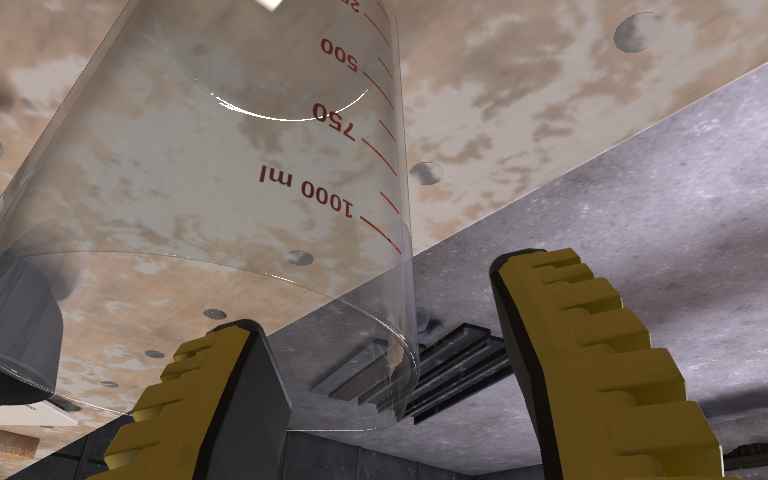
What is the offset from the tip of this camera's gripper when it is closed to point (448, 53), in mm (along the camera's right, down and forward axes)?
(27, -105, 101)

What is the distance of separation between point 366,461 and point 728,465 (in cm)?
237.4

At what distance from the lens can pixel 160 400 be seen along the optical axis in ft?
0.368

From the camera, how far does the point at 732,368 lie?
272.7 centimetres

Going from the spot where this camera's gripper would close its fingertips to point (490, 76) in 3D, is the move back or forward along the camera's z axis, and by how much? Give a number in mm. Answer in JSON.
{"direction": "forward", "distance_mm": 110}

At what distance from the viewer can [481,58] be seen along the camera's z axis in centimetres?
24.0

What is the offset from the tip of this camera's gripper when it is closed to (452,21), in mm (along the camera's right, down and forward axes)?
(27, -114, 88)

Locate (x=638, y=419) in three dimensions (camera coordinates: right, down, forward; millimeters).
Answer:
(33, 23, 74)

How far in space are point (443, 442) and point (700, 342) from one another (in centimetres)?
207.7

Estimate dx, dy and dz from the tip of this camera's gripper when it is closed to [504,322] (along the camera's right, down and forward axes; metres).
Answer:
(0.026, -0.008, -0.013)

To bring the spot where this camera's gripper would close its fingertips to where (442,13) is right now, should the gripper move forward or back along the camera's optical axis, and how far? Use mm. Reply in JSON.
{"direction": "forward", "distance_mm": 85}

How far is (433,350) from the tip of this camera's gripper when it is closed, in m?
2.530

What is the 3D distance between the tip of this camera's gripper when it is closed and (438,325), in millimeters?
2284

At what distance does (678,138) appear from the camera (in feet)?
4.857

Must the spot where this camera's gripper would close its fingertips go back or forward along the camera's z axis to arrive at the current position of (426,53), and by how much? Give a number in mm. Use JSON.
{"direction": "forward", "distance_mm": 101}

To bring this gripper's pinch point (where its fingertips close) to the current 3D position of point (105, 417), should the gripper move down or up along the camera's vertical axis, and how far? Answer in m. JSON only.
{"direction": "down", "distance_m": 0.198}

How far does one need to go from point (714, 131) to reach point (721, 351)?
152.8 cm

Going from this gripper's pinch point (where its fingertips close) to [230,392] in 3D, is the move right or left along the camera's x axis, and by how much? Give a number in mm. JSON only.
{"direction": "left", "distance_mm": 31}

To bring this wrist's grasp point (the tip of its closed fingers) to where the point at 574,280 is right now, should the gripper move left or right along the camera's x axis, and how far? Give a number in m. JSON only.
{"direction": "right", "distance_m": 0.038}

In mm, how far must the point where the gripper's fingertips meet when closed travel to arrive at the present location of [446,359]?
2655
